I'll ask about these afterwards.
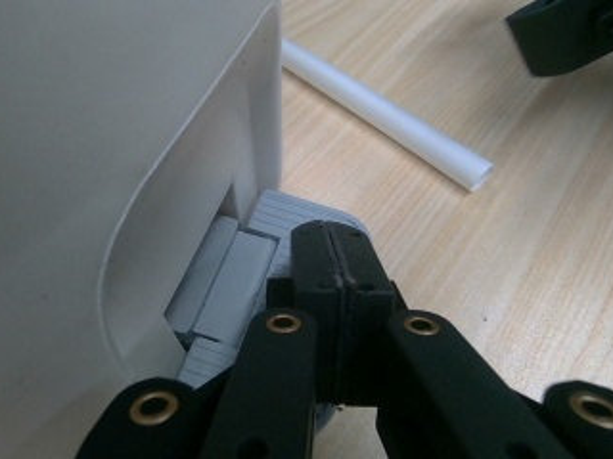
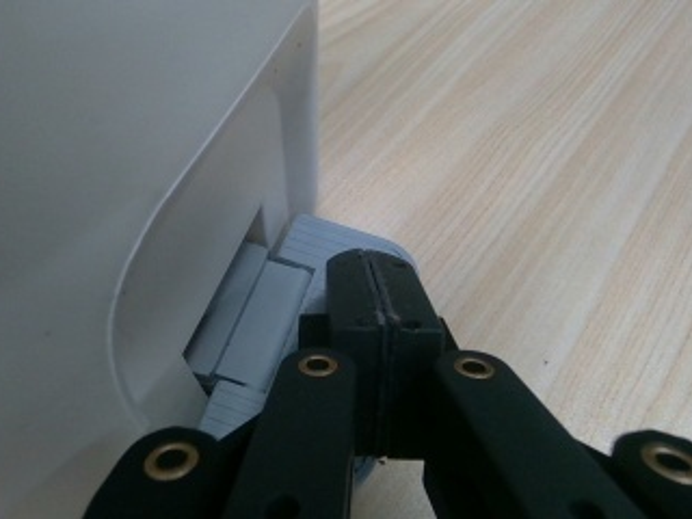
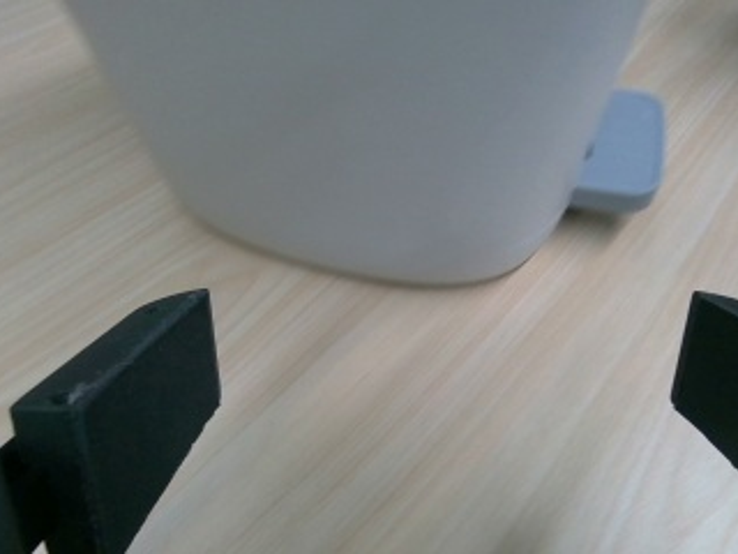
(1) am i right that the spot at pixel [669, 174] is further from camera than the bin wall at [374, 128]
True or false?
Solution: true
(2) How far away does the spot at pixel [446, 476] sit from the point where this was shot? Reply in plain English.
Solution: The picture puts the spot at pixel [446, 476] at a depth of 6.0 in.
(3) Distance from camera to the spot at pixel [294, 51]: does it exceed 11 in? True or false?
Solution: false
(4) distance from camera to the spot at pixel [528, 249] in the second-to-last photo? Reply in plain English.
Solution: The camera is separated from the spot at pixel [528, 249] in the second-to-last photo by 5.7 in.
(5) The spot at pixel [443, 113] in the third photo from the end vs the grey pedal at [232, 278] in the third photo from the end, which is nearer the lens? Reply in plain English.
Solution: Of the spot at pixel [443, 113] in the third photo from the end and the grey pedal at [232, 278] in the third photo from the end, the shallower in depth is the grey pedal at [232, 278] in the third photo from the end.
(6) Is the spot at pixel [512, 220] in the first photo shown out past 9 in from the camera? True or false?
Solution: false
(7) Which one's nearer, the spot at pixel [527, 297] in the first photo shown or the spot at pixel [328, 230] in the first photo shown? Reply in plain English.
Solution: Comparing the spot at pixel [527, 297] in the first photo shown with the spot at pixel [328, 230] in the first photo shown, the nearer to the camera is the spot at pixel [328, 230] in the first photo shown.
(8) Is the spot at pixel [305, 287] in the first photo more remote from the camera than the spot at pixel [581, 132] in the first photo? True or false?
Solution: false
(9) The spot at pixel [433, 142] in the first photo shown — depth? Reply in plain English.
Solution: The distance from the camera to the spot at pixel [433, 142] in the first photo shown is 6.1 in.
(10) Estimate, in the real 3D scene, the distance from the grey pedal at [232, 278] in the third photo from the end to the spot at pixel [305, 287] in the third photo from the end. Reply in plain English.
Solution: The straight-line distance between the grey pedal at [232, 278] in the third photo from the end and the spot at pixel [305, 287] in the third photo from the end is 1.9 in.
